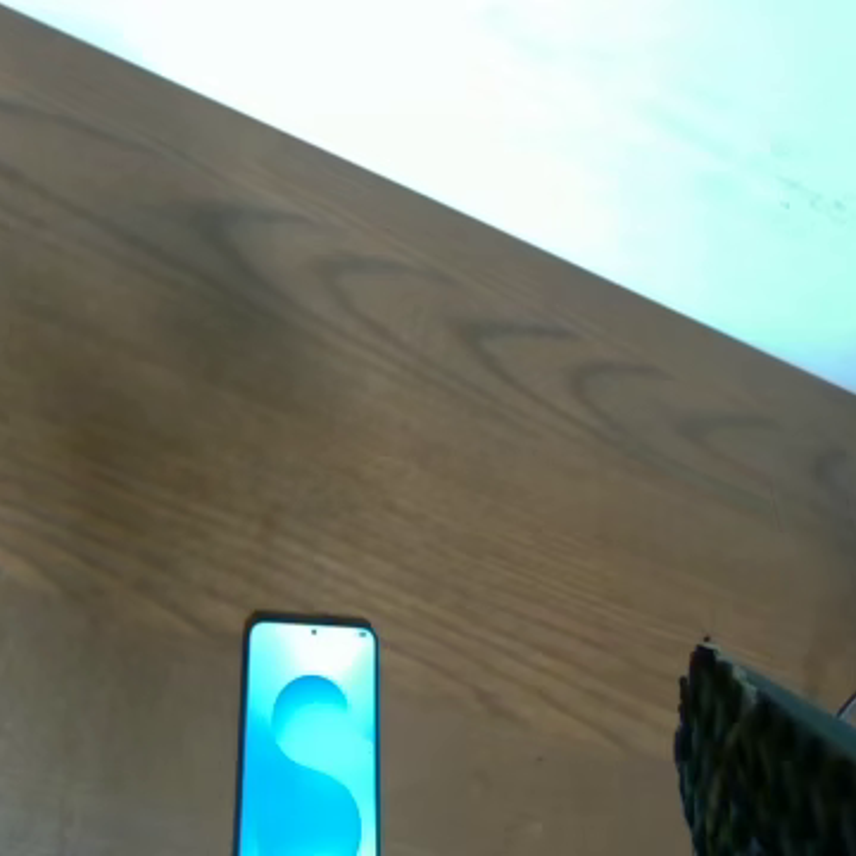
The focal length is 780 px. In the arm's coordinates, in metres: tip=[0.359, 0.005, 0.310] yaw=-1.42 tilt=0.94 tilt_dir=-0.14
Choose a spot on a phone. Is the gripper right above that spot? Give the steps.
Phone: pixel (305, 804)
Spot straight below the gripper: (72, 755)
Error right in the image ≈ 0.114 m
Error up in the image ≈ -0.020 m
Image right, in the arm's axes = (cos(yaw), sin(yaw)) = (cos(-1.42), sin(-1.42)) = (0.150, -0.989)
Image up, in the arm's axes = (-sin(yaw), cos(yaw)) = (0.989, 0.150)
Move = error right × image right + error up × image up = 0.114 × (0.150, -0.989) + (-0.020) × (0.989, 0.150) = (-0.003, -0.116) m
New position = tip + move = (0.359, 0.005) + (-0.003, -0.116) = (0.356, -0.111) m
Distance to move = √((-0.003)² + (-0.116)²) = 0.116 m
Lined up (within 0.02 m)? 0.116 ≥ 0.02, so no
